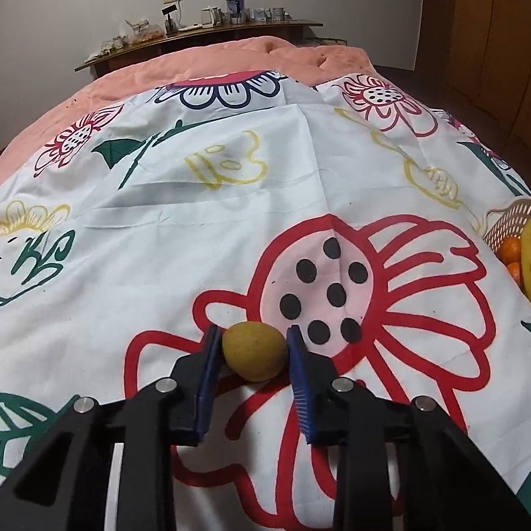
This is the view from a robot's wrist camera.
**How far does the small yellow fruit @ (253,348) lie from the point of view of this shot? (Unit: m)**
roughly 0.105 metres

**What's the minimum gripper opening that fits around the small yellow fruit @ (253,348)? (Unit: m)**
roughly 0.026 metres

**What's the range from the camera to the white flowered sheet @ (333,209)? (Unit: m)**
roughly 0.162 metres

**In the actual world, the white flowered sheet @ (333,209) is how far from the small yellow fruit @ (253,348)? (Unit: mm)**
roughly 101 millimetres

